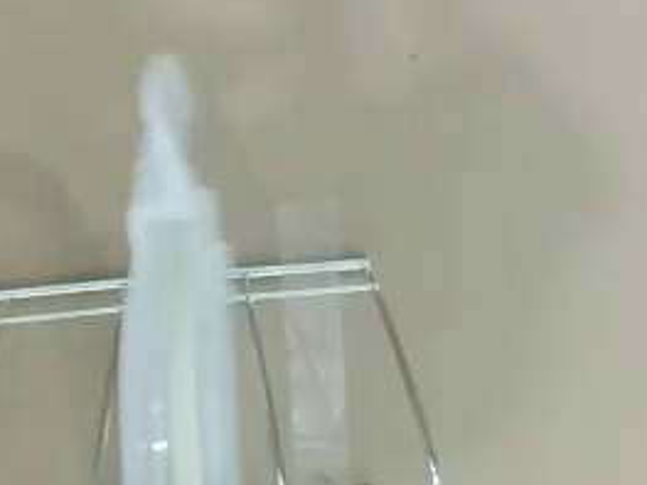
The spot at (x=55, y=291) appears at a camera distance of 26.1cm.
The camera sees the spot at (x=631, y=215) at a depth of 27.9cm.
The spot at (x=284, y=235) appears at a camera distance of 26.8cm.
A string stretched from the spot at (x=289, y=210) to the spot at (x=55, y=291) would measure 7.4cm.
